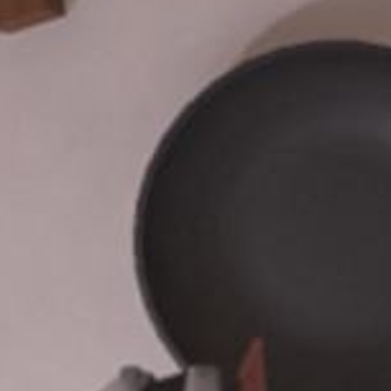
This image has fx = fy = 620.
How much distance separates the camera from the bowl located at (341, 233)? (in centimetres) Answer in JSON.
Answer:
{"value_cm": 20.8}
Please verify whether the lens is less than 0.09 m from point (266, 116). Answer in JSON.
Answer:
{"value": false}
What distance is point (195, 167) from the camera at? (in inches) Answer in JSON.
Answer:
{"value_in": 8.1}
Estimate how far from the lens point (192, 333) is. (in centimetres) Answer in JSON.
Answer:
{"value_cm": 20.9}
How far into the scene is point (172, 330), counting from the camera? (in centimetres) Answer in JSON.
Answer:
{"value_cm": 20.6}
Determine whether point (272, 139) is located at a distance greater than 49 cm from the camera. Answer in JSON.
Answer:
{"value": false}
